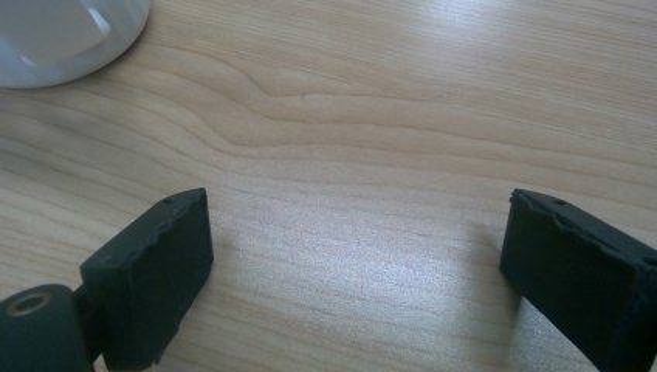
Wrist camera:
[request] What's the range from the camera to point column 134, row 137? A rough figure will do. Reply in plain English.
[reply] Maybe 0.12 m.
[request] Which is more close to camera, point column 194, row 44 or point column 20, row 50? Reply in plain English.
[reply] It's point column 20, row 50.
[request] For this image, determine the depth of point column 168, row 58. A rough figure will do. Reply in plain English.
[reply] 0.14 m or so.
[request] Hey, which is nearer the camera, point column 185, row 284 or point column 580, row 120? Reply in plain English.
[reply] Closer: point column 185, row 284
[request] Please report the distance between the lens and point column 62, row 120. A rough figure will do. Reply in plain English.
[reply] Estimated at 0.13 m.
[request] Not the pixel distance, the real one: how far is point column 168, row 58 from point column 580, row 120? A rough figure will do. Reply in plain English.
[reply] Looks like 0.17 m.
